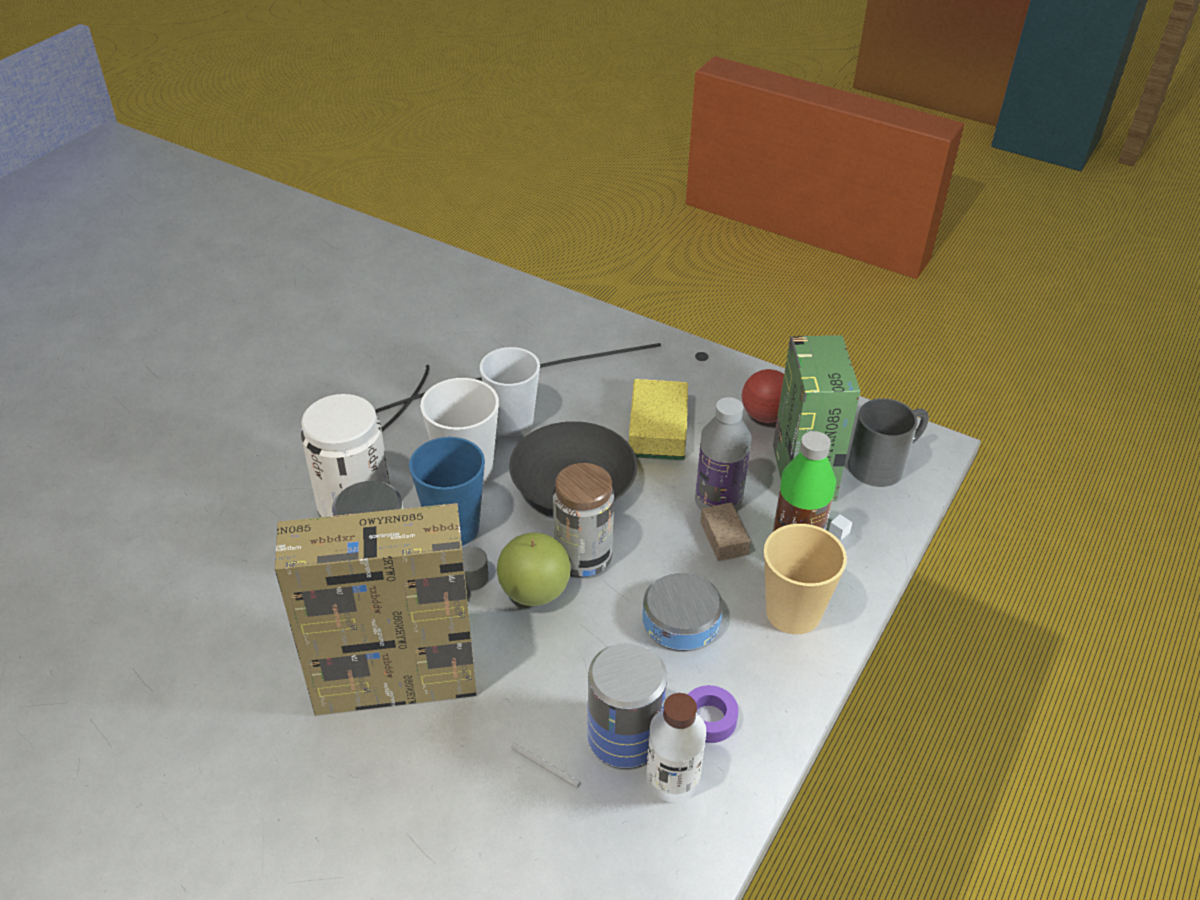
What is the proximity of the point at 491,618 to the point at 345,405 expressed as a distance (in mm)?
288

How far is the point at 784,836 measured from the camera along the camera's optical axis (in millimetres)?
2014

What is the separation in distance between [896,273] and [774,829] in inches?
93.60

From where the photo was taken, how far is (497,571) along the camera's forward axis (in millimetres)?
1267

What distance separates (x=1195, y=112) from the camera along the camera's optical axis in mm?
3922

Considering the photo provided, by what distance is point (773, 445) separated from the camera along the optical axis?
147.3 centimetres

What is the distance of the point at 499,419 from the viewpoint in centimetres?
146.3

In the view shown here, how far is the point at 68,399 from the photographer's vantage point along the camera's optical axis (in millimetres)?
1524

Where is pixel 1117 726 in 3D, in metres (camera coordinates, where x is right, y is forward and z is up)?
(0.964, 2.182, -0.515)

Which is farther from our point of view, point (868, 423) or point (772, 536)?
point (868, 423)

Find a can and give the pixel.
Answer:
(682,611)

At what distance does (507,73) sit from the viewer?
406.2cm

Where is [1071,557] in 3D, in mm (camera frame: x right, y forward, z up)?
(999, 2483, -228)

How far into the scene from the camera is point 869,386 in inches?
113.31

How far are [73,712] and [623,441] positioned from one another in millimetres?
672

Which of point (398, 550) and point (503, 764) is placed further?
point (503, 764)

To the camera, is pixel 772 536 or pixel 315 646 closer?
pixel 315 646

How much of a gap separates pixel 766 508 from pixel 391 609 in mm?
507
